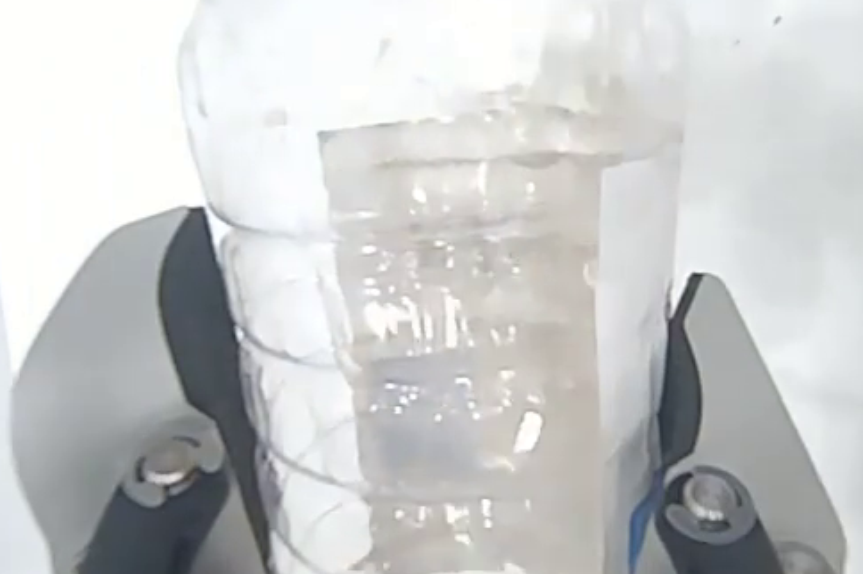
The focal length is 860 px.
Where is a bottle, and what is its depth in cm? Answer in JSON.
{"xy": [432, 72], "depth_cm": 8.9}
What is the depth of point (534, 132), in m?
0.092
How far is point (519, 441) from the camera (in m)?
0.103
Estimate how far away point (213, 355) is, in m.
0.107
